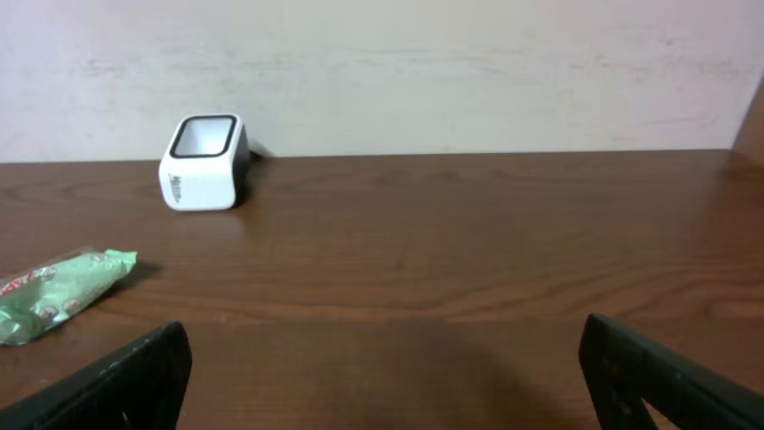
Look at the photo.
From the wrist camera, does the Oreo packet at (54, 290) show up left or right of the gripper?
left

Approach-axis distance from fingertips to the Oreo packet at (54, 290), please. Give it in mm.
189

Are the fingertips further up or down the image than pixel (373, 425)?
up

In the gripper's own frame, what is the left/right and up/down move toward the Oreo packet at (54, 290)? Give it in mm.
left: 270 / down: 119

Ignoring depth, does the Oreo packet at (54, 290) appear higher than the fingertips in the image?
yes

